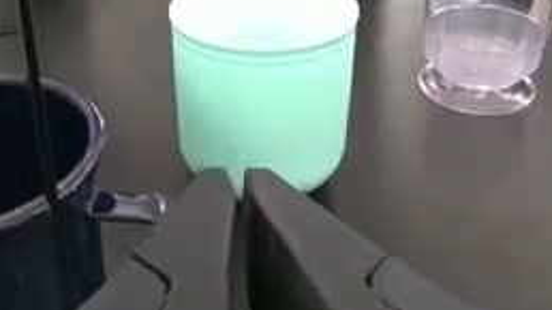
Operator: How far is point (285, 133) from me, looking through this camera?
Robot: 12.4 inches
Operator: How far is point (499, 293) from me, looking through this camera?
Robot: 12.1 inches
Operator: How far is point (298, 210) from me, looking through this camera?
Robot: 3.6 inches
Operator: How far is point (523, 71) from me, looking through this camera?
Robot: 16.6 inches
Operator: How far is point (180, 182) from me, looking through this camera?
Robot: 14.0 inches
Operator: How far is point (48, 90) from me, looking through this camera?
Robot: 10.0 inches
